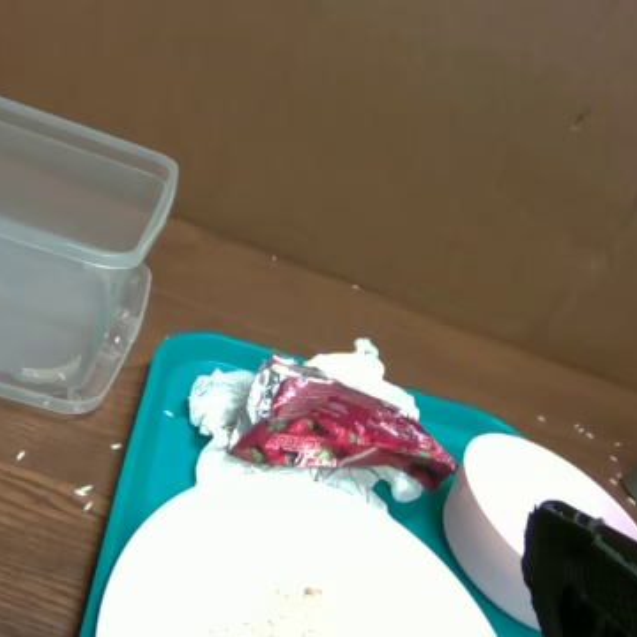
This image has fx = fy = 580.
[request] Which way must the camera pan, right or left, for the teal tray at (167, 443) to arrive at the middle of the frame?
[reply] left
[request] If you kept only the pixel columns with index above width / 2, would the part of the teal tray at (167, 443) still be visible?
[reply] no
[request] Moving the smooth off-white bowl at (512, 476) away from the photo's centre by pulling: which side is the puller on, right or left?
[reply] right
